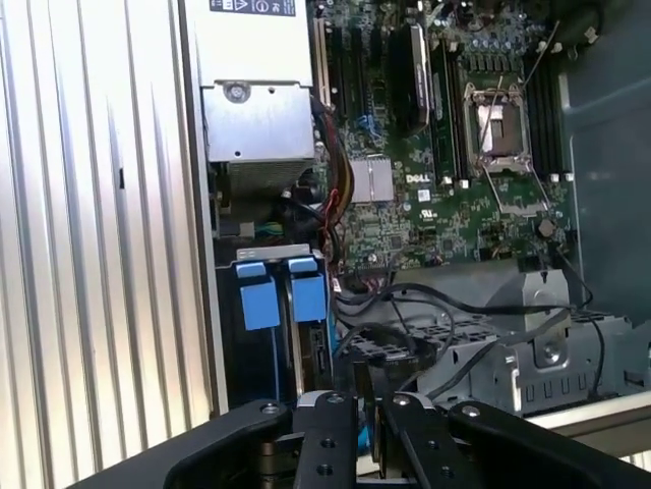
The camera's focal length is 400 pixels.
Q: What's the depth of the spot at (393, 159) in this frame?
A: 410 mm
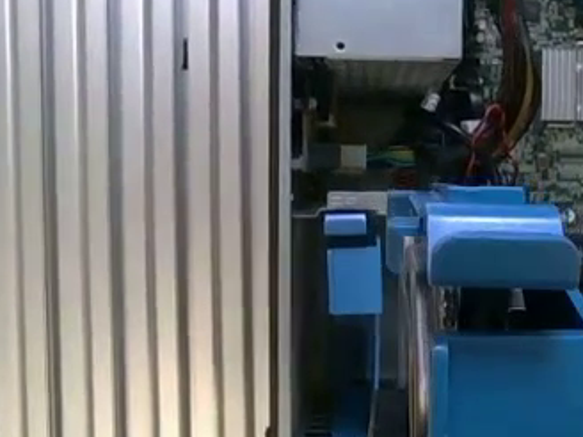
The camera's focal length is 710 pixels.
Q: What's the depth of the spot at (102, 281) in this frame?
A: 448 mm
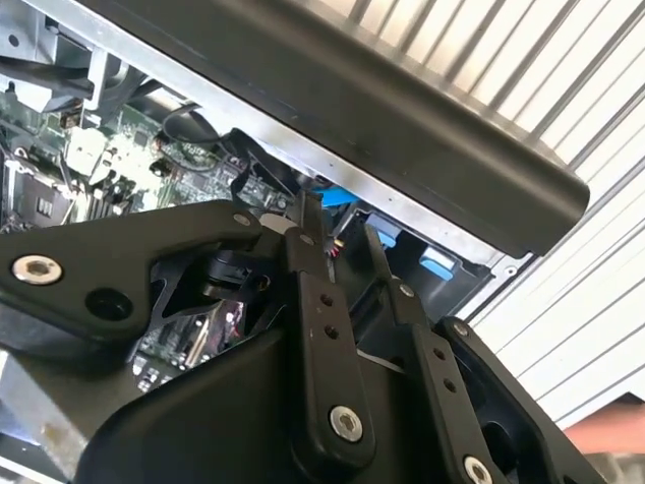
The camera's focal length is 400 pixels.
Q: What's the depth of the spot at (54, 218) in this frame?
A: 401 mm
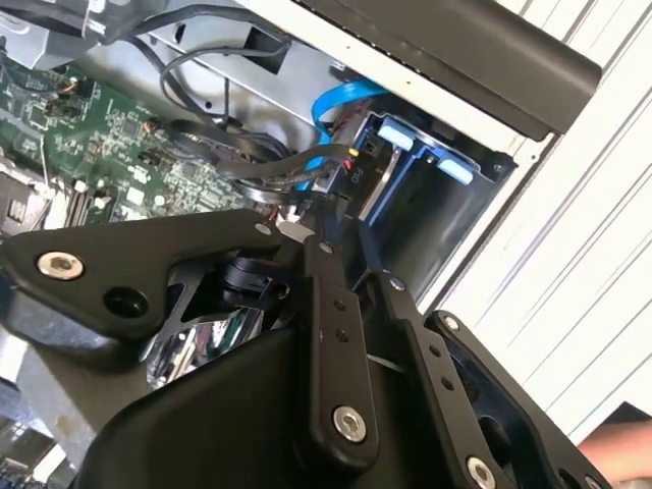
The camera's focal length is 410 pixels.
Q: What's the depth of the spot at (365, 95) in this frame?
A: 173 mm
